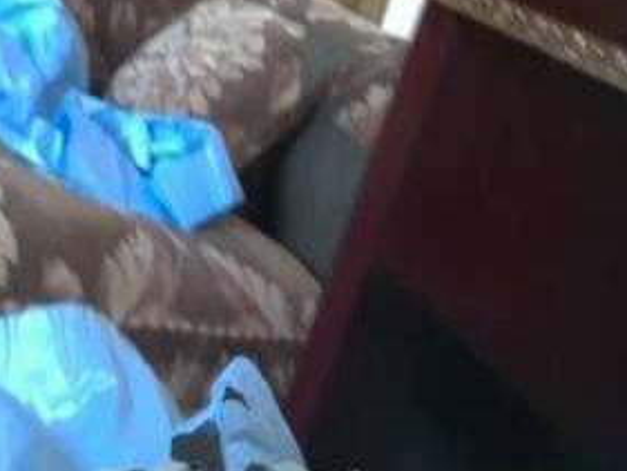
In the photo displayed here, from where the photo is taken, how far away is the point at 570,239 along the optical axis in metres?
0.40

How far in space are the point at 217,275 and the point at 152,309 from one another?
126 millimetres

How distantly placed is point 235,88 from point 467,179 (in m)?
0.72

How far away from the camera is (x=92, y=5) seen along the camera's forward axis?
1257 millimetres

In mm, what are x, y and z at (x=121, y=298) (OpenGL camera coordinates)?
(-209, -51, -768)

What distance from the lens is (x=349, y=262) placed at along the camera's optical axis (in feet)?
1.59

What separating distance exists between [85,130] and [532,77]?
66.2 centimetres

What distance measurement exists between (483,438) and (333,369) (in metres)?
0.10

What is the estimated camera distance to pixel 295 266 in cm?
106.0

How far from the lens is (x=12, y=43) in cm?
98.6

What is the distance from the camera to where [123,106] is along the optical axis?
117.0 cm

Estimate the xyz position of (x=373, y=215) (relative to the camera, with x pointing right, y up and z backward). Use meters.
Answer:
(0.036, 0.010, -0.476)

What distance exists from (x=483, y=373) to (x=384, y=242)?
0.09 metres

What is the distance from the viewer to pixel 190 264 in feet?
2.91

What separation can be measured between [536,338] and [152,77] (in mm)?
894

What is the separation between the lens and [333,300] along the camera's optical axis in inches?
19.37

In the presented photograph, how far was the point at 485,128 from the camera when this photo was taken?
0.43m

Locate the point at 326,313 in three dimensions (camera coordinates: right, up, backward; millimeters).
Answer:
(7, -39, -496)
